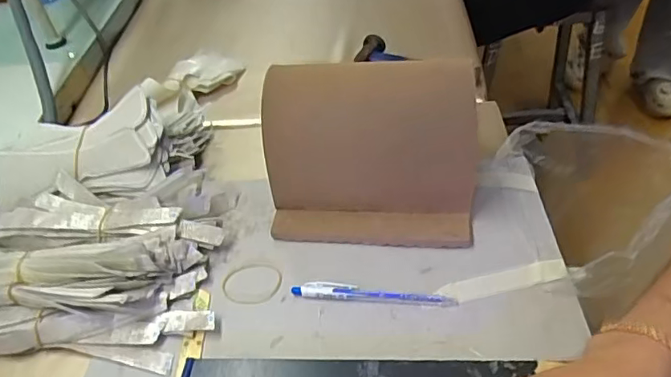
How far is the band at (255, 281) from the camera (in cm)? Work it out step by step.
Edge pixels: (221, 283), (282, 283)
Physical size parallel to the image plane ≈ 5.5 cm
Apparent size = 282 − 221 = 61 px
Focal length ≈ 540 px
Depth = focal length × physical size ÷ apparent size = 540 × 5.5 ÷ 61 = 48.7 cm
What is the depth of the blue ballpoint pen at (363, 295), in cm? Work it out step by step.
Edge pixels: (290, 289), (454, 299)
Physical size parallel to the image plane ≈ 13.9 cm
Apparent size = √((454 − 290)² + (299 − 289)²) = 164 px
Depth = focal length × physical size ÷ apparent size = 540 × 13.9 ÷ 164 = 45.8 cm
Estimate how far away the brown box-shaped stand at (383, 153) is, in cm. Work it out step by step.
Edge pixels: (263, 149), (479, 149)
Physical size parallel to the image plane ≈ 19.6 cm
Apparent size = 479 − 263 = 216 px
Depth = focal length × physical size ÷ apparent size = 540 × 19.6 ÷ 216 = 49.0 cm
